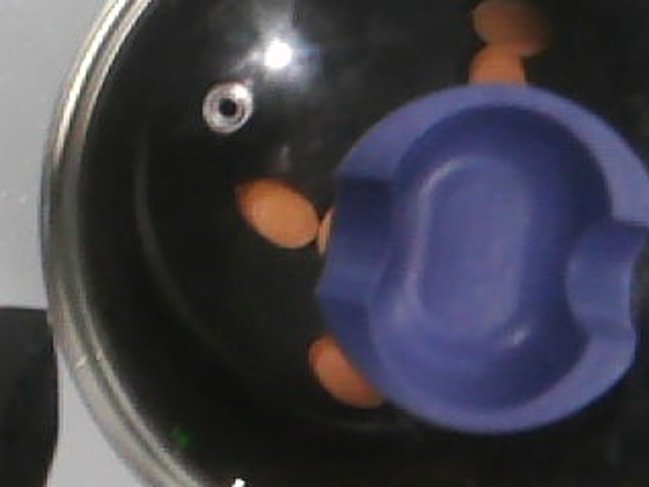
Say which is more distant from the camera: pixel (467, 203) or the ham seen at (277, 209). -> the ham seen at (277, 209)
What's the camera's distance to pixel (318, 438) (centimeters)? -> 29.4 centimeters
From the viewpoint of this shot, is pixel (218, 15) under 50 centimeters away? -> yep
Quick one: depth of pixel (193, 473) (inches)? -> 8.8 inches
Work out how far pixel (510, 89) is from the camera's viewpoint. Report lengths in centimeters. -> 16.7 centimeters
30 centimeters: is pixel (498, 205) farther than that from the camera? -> nope
